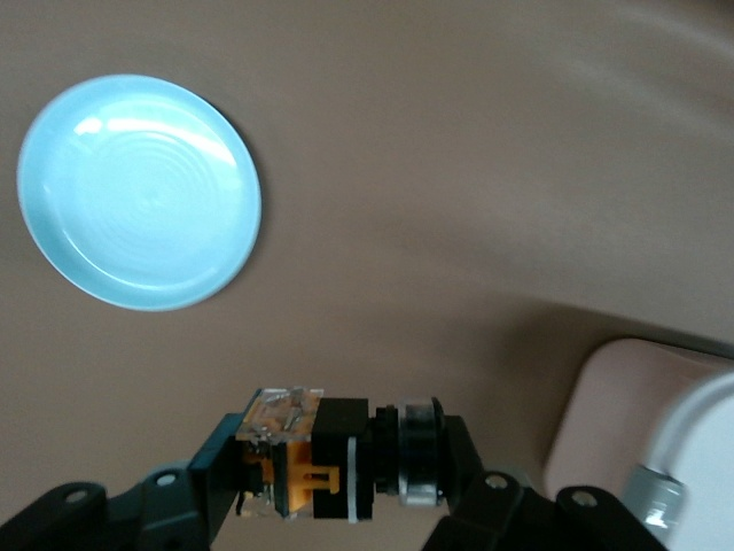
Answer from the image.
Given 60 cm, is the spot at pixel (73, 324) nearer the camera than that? yes
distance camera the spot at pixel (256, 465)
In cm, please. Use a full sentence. The spot at pixel (256, 465) has a depth from the camera of 13.2 cm.
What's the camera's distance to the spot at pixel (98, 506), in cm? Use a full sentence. Measured from the camera, the spot at pixel (98, 506) is 10.3 cm away.
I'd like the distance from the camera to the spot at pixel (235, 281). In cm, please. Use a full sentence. In camera coordinates, the spot at pixel (235, 281) has a depth of 39.3 cm.
